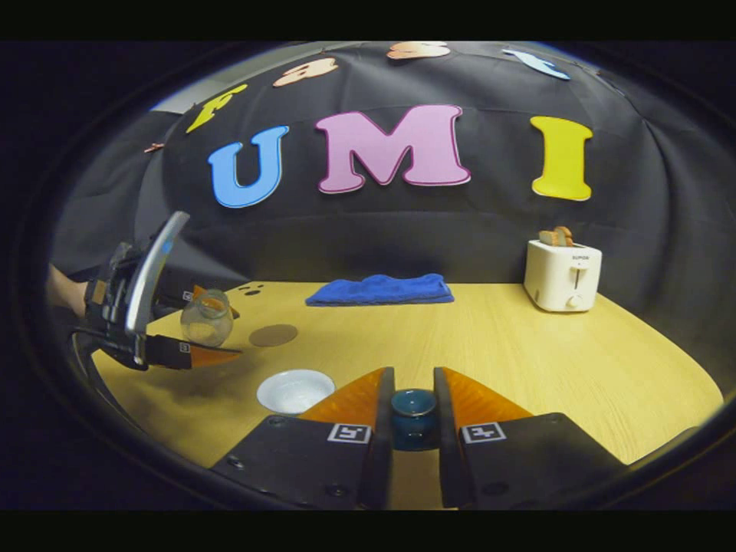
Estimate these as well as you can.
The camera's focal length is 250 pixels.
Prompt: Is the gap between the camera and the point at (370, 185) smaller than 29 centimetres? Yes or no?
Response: no

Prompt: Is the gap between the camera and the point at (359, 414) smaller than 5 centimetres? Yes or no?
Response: no

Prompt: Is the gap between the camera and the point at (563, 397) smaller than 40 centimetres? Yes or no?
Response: yes

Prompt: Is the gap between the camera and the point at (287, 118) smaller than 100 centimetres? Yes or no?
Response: yes

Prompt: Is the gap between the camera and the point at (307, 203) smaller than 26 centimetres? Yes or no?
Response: no

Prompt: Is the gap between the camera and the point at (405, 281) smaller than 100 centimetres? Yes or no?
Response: yes

